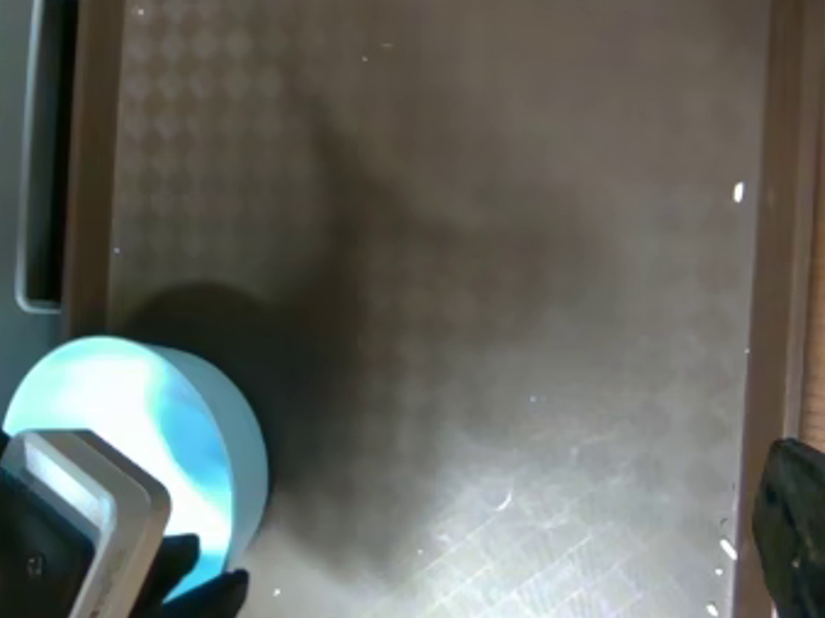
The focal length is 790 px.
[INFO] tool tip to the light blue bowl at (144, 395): 23.9 centimetres
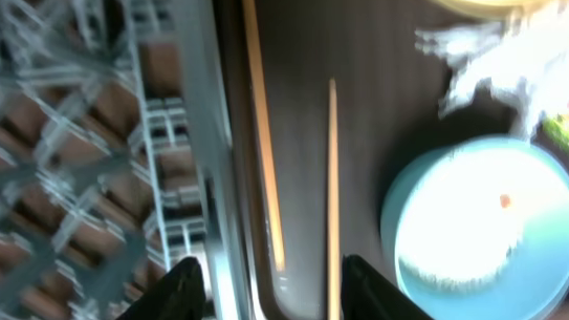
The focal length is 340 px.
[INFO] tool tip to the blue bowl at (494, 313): 21.3 centimetres
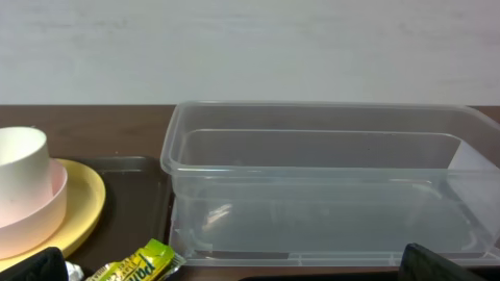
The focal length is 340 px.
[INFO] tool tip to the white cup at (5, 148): 30.2 centimetres
